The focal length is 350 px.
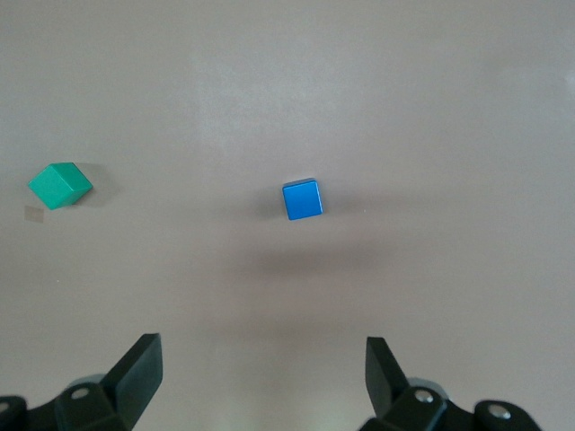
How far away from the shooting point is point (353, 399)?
0.62m

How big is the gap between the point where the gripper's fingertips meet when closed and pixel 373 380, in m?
0.05

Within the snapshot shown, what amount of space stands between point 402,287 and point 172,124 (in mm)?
446

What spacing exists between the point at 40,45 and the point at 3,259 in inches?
13.54

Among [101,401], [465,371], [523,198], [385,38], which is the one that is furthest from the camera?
[465,371]

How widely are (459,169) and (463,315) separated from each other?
0.25m

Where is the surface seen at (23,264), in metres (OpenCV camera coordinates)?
(-0.440, 0.078, 0.569)

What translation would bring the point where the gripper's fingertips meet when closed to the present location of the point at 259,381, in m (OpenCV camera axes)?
(-0.043, 0.231, 0.448)

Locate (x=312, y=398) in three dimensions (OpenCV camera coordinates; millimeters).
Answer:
(40, 324, 618)

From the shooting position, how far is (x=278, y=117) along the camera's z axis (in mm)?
517

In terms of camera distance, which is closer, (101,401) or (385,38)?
(101,401)

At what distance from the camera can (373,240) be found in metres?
0.56

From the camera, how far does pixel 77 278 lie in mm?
574

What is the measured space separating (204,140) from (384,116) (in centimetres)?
27.3

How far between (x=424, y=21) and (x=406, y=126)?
14.5cm

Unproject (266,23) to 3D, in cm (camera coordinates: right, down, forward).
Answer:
(-3.3, -27.4, 49.0)

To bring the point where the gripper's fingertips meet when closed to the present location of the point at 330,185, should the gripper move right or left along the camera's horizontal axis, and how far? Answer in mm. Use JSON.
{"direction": "right", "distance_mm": 73}

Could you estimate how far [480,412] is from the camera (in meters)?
0.10

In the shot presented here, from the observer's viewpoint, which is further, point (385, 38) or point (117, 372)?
point (385, 38)

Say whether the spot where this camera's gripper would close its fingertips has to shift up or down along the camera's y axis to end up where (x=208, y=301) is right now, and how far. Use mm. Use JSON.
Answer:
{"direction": "down", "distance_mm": 81}

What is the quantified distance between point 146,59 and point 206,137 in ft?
0.45

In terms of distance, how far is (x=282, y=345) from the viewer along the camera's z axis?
0.60 meters

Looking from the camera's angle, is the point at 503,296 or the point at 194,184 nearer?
the point at 194,184

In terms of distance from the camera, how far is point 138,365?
12.7 centimetres

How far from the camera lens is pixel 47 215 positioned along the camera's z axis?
55.1cm

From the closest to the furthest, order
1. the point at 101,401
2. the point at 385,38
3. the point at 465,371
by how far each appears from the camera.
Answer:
the point at 101,401
the point at 385,38
the point at 465,371

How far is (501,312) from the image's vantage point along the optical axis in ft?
1.91
